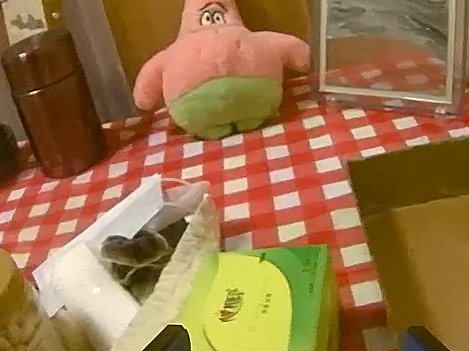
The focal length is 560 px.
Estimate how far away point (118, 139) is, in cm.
82.7
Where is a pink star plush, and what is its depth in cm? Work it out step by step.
Position in the image: (218, 60)
Opposite edges: (175, 37), (283, 93)
Span in pixels = √((283 - 175)² + (93 - 37)²) = 122 px
Real span ≈ 16.6 cm
Distance from the camera = focal length · real span / span in pixels = 560 · 16.6 / 122 = 76.2 cm
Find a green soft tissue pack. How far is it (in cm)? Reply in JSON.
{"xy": [267, 330], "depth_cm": 33.9}
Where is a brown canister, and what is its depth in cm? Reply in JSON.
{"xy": [53, 105], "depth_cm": 71.6}
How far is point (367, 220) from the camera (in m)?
0.540
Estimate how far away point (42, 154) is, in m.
0.754
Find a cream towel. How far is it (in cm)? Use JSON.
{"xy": [177, 277], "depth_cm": 43.2}
